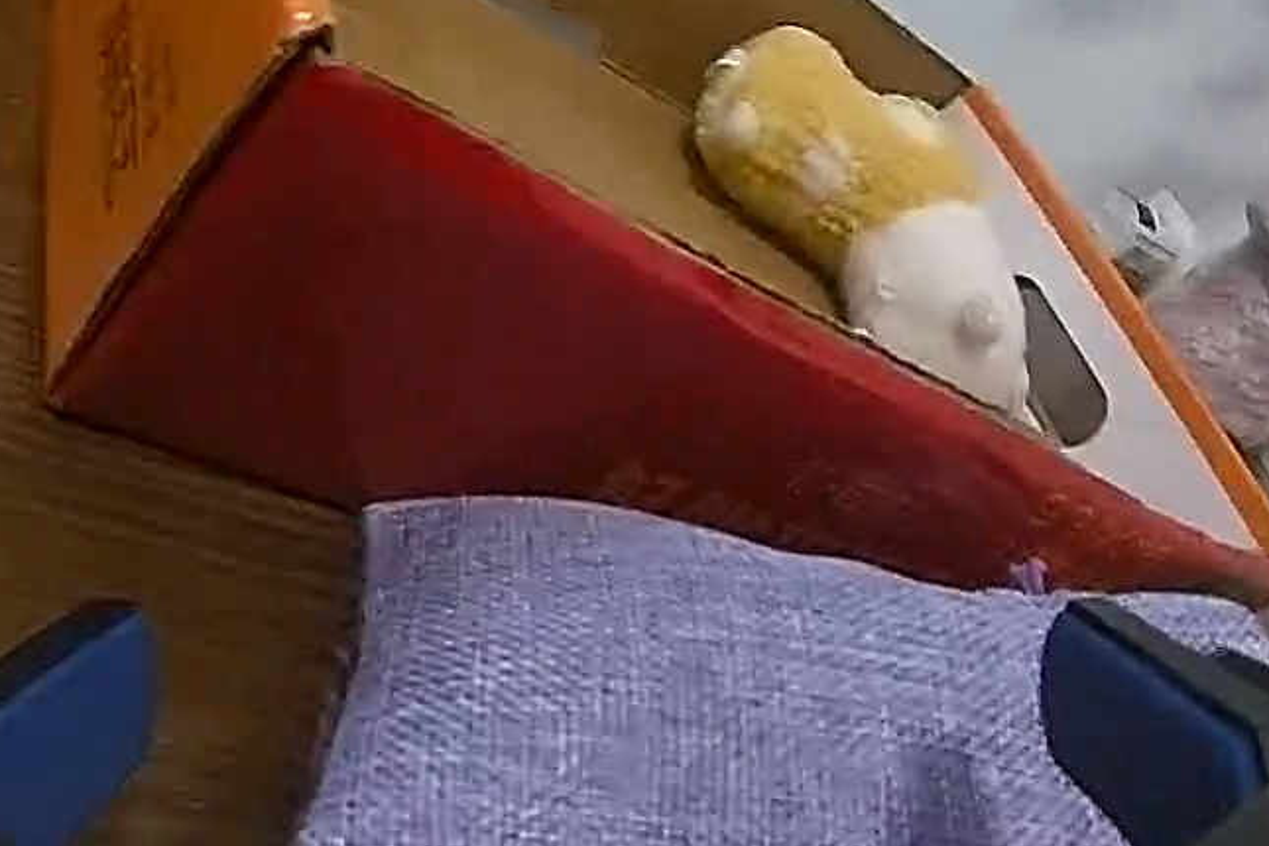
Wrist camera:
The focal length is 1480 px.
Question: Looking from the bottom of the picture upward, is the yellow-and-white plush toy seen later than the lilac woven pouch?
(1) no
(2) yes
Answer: (2) yes

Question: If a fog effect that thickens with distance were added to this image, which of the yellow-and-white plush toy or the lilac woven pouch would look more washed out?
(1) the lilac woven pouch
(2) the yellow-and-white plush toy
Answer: (2) the yellow-and-white plush toy

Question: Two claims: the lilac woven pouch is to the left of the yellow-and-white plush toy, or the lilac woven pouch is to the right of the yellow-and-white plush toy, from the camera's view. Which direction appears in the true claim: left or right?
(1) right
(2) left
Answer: (2) left

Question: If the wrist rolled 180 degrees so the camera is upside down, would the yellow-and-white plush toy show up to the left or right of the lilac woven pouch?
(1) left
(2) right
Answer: (1) left

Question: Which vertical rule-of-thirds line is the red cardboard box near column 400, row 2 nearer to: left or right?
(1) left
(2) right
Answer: (1) left

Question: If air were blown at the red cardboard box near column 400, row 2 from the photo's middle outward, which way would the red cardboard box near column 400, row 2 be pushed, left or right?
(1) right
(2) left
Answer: (2) left

